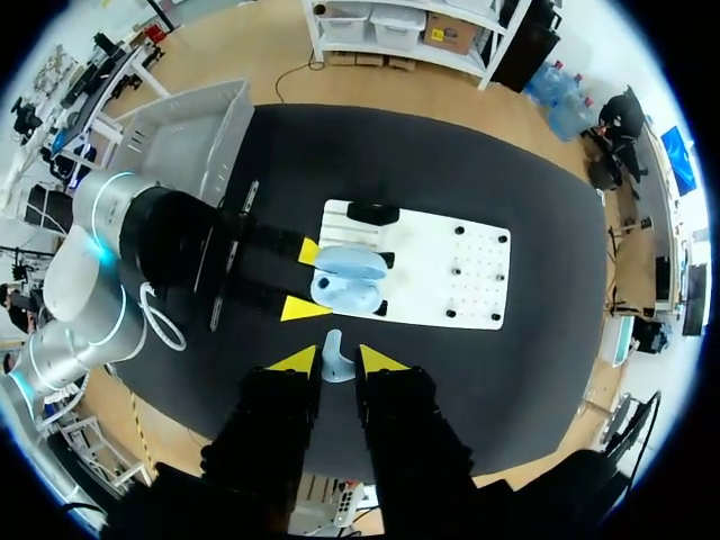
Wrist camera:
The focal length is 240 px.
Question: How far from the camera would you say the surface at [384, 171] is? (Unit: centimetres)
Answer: around 34.4 centimetres

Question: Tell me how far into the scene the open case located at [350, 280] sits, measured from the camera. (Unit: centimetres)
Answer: around 16.3 centimetres

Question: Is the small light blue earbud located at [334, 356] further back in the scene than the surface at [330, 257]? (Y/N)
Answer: N

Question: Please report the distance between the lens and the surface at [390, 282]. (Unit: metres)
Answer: around 0.322 metres

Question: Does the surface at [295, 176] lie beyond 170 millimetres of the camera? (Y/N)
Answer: Y

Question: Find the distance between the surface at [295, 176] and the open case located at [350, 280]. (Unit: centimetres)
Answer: around 25.4 centimetres

